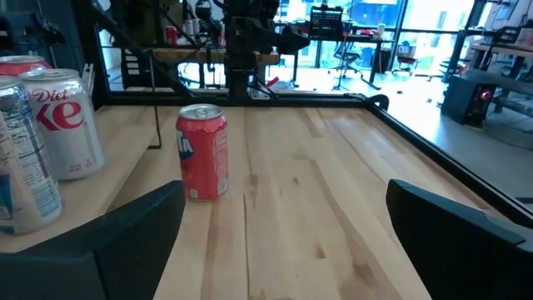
<question>Give me a length estimate for the can at x=202, y=152.</question>
<answer>About 13.0 cm</answer>
<question>How wide is the can at x=202, y=152, for grasping purposes?</question>
<answer>About 6.2 cm</answer>
<question>Looking at this photo, what's the depth of the can at x=202, y=152?</question>
<answer>About 33.5 cm</answer>
